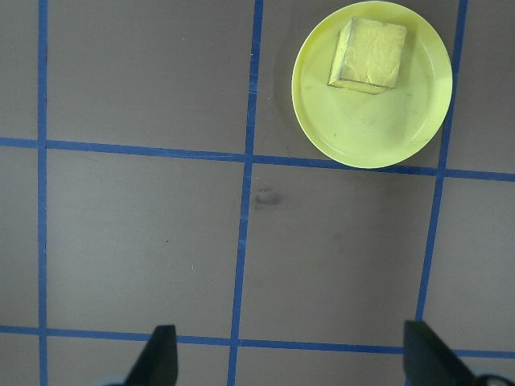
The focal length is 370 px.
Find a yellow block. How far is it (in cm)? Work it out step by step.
Location: (368, 55)
Edge pixels: (336, 49), (400, 62)
Apparent span = √((400 − 336)² + (62 − 49)²) = 65 px
True span ≈ 6.9 cm
Distance = focal length × true span / apparent span = 370 × 6.9 / 65 = 39.3 cm
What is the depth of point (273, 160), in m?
0.448
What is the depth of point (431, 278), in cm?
47.9
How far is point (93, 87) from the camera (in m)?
0.429
